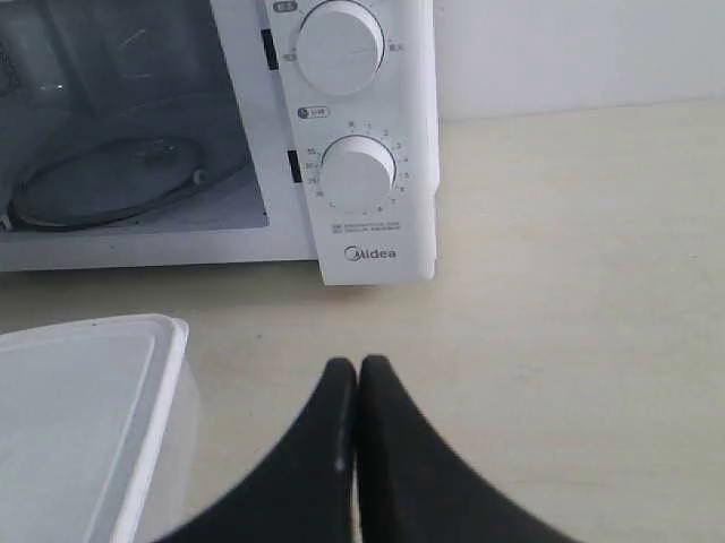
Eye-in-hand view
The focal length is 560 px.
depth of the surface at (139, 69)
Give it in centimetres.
About 59.4 cm from the camera.
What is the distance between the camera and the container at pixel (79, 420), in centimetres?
Its depth is about 30.7 cm.
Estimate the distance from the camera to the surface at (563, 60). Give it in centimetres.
Close to 62.2 cm.
